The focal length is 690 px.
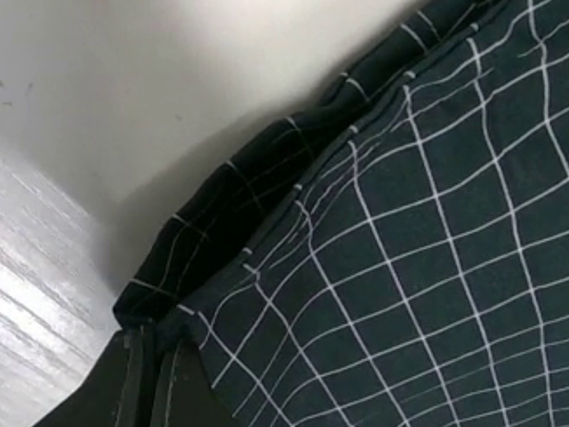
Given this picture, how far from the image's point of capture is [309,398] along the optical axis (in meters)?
0.217

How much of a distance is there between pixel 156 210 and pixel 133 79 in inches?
1.31

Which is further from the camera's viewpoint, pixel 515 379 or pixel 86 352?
pixel 515 379

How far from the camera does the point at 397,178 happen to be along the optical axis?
7.22 inches

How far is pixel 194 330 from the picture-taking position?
17.2cm

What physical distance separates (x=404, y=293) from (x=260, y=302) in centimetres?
4.8

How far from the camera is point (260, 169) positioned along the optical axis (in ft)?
0.542

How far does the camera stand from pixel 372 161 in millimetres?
177

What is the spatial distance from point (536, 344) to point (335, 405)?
79 millimetres

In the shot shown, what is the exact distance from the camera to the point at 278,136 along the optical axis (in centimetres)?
16.2

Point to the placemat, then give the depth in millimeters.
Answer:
[494, 199], 202 millimeters

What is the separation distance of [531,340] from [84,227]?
169 millimetres

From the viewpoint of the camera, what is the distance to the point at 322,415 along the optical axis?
224 mm

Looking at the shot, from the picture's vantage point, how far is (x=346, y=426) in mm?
234

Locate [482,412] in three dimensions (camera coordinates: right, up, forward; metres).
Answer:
(0.075, -0.076, 0.269)

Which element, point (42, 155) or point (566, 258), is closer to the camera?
point (42, 155)

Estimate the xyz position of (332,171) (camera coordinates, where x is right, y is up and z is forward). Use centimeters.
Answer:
(1.1, 1.0, 17.1)
